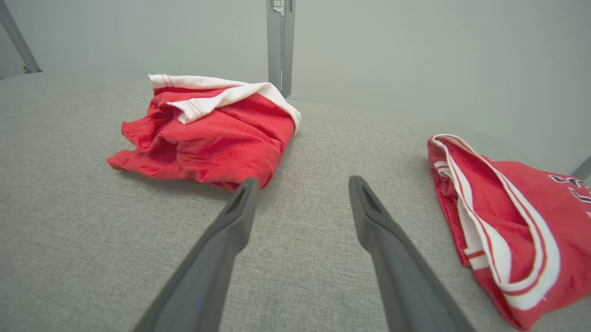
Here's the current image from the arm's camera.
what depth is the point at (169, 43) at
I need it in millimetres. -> 613mm
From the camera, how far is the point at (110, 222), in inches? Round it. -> 7in
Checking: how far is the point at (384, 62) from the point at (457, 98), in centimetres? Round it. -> 21cm
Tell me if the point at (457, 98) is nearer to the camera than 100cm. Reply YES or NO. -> YES
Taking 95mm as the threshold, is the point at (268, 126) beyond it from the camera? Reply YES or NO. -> YES
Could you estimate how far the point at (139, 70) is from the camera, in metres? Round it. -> 0.68m
